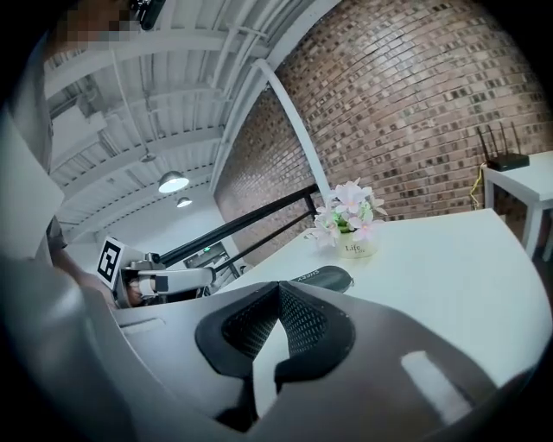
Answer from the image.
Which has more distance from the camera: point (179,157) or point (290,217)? Point (179,157)
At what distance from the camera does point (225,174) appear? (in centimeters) Roughly 327 cm
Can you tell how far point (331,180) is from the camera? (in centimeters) Roughly 118 cm
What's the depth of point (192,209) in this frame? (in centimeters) Roughly 461 cm
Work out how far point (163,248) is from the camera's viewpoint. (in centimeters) Roughly 381 cm
